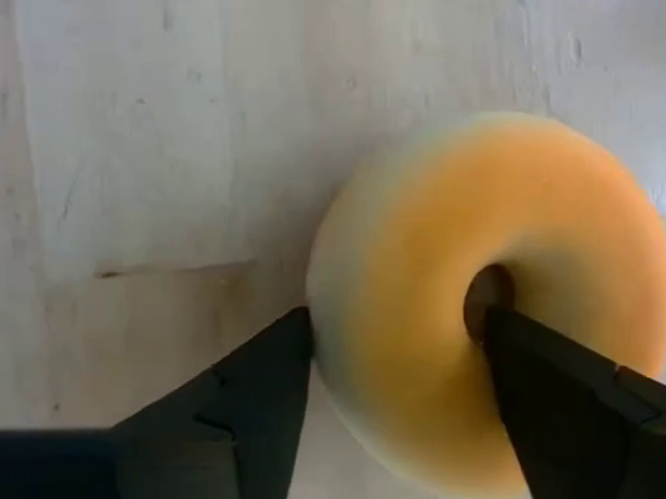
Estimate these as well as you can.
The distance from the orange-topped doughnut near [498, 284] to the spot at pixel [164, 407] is 7.7 cm.
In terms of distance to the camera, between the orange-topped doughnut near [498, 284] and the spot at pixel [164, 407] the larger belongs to the orange-topped doughnut near [498, 284].
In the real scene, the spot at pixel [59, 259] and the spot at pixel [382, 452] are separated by 8.0 cm, point to point.
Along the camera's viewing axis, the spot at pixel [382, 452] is 9.5 cm out.
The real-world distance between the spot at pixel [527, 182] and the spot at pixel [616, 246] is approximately 2.6 cm.
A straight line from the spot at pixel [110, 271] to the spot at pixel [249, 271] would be 3.0 cm long.
